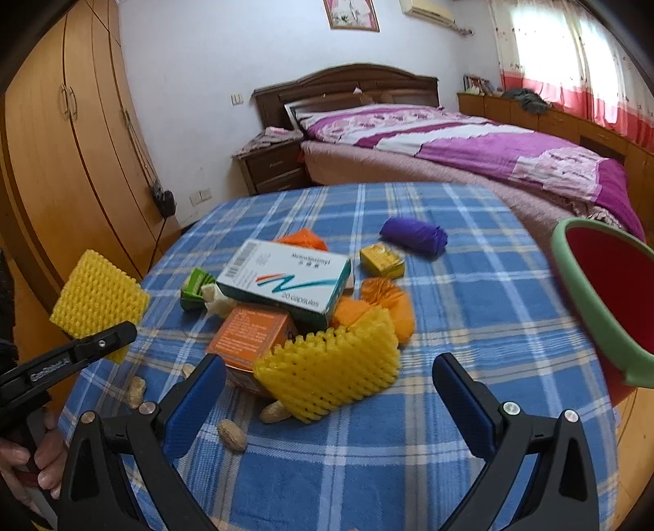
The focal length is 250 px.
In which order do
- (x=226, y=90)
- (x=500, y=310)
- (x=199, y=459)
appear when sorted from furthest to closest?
1. (x=226, y=90)
2. (x=500, y=310)
3. (x=199, y=459)

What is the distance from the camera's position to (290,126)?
166.0cm

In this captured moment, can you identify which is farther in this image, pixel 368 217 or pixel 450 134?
pixel 450 134

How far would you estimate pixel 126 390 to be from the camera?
0.578 ft

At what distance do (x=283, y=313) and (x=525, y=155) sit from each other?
108.9cm

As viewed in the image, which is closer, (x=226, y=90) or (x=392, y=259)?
(x=392, y=259)

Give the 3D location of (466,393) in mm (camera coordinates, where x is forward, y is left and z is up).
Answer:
(75, -50, -40)

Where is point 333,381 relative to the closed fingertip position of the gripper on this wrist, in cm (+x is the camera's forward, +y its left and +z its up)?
(0.4, -0.2, -1.8)

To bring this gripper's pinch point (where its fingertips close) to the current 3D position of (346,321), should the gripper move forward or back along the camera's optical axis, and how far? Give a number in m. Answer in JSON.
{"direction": "forward", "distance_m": 0.032}

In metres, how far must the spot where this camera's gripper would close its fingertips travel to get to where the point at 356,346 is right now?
0.01

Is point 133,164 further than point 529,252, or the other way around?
point 133,164

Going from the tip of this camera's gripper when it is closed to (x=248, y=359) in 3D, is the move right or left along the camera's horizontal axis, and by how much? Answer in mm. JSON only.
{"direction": "left", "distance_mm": 48}

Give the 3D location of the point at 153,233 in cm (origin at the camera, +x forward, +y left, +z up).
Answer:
(103.2, 88.8, 25.7)

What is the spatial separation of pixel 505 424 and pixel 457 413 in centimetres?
2.6

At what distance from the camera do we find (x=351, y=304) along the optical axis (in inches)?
7.02

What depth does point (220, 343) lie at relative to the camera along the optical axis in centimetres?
15.0

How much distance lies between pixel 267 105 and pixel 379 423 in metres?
2.13

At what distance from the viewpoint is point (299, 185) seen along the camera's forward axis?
1719 mm

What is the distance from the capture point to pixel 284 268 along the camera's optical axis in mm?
174

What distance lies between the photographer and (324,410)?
0.14 m

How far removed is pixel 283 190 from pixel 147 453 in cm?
181.5

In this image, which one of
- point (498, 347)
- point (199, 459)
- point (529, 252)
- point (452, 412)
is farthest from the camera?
point (529, 252)

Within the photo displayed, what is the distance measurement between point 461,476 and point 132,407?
0.26m

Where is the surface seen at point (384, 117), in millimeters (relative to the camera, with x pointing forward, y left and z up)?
(1624, -446, 1307)

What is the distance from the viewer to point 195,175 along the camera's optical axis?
1.62 metres

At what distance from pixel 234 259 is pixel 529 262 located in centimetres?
29.4

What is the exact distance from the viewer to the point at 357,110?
1684 millimetres
